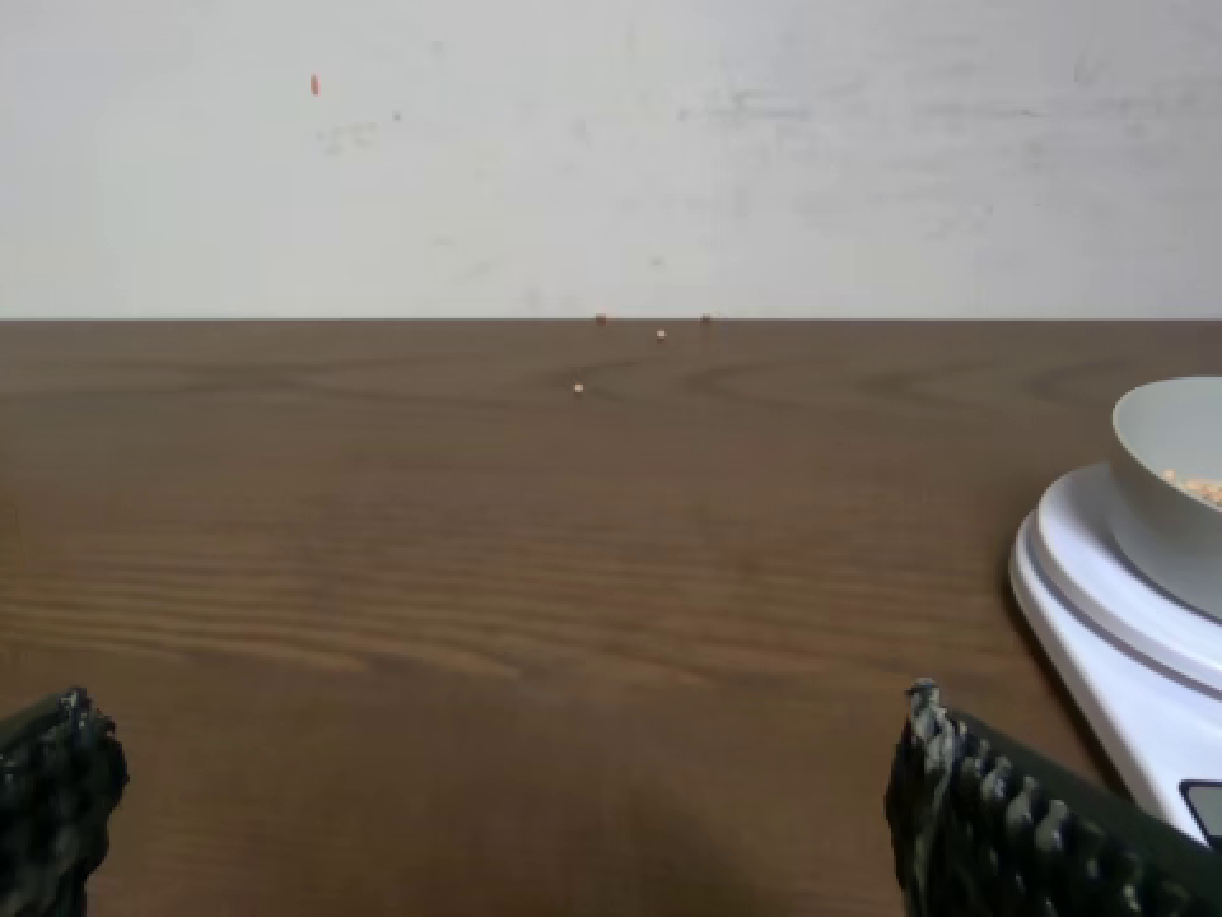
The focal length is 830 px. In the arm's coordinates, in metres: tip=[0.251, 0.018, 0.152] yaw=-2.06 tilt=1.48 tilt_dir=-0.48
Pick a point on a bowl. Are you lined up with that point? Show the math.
Bowl: at (1213, 429)
Where the gripper would land if it went straight down: below the image
Offset right in the image ~ 0.275 m
Offset up in the image ~ 0.222 m
Image right, in the arm's axes = (cos(yaw), sin(yaw)) = (cos(-2.06), sin(-2.06)) = (-0.470, -0.883)
Image up, in the arm's axes = (-sin(yaw), cos(yaw)) = (0.883, -0.470)
Move = offset right * image right + offset up * image up = 0.275 * (-0.470, -0.883) + 0.222 * (0.883, -0.470) = (0.067, -0.347) m
Target = tip + move = (0.251, 0.018) + (0.067, -0.347) = (0.318, -0.329) m
Length of the move = sqrt(0.067**2 + (-0.347)**2) = 0.353 m
Lined up (within 0.02 m)? 0.353 >= 0.02, so no
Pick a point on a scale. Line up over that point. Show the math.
Scale: at (1197, 691)
Where the gripper would land if it went straight down: below the image
Offset right in the image ~ 0.220 m
Offset up in the image ~ 0.129 m
Image right, in the arm's axes = (cos(yaw), sin(yaw)) = (cos(-2.06), sin(-2.06)) = (-0.470, -0.883)
Image up, in the arm's axes = (-sin(yaw), cos(yaw)) = (0.883, -0.470)
Move = offset right * image right + offset up * image up = 0.220 * (-0.470, -0.883) + 0.129 * (0.883, -0.470) = (0.011, -0.255) m
Target = tip + move = (0.251, 0.018) + (0.011, -0.255) = (0.262, -0.237) m
Length of the move = sqrt(0.011**2 + (-0.255)**2) = 0.255 m
Lined up already (within 0.02 m)? 0.255 >= 0.02, so no
